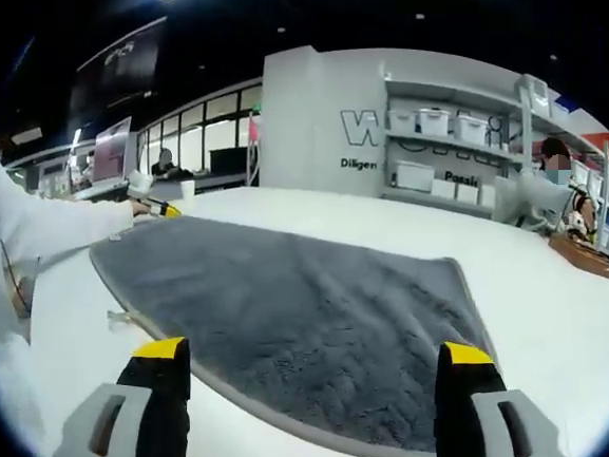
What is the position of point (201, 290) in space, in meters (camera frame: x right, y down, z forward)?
(-0.126, 0.074, 0.242)

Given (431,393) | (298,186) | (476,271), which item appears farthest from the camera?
(298,186)

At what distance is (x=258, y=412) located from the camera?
10.6cm

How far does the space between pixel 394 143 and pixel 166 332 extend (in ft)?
8.919

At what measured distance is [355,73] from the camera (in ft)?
7.566

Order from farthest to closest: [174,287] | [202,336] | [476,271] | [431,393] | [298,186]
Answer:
[298,186] → [476,271] → [174,287] → [202,336] → [431,393]

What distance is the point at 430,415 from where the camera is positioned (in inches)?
3.54

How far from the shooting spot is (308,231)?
19.26 inches

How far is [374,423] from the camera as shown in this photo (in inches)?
3.69

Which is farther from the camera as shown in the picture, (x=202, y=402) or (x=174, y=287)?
(x=174, y=287)

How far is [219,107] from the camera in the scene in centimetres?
394.7

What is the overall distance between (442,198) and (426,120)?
2.463 feet

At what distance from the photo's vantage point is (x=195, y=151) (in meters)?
4.502

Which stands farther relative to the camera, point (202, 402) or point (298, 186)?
point (298, 186)

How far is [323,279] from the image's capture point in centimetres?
27.9

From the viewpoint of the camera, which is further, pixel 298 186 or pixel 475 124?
pixel 298 186

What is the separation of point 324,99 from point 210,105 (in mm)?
2918

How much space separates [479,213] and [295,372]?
2.740m

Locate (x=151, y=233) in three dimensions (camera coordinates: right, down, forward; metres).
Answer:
(-0.368, 0.006, 0.447)

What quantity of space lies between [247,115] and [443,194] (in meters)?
3.531

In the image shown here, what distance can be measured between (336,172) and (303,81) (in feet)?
4.405

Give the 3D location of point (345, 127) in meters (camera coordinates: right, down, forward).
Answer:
(0.508, -1.276, 2.566)

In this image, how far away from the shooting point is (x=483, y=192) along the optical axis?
5.619 ft
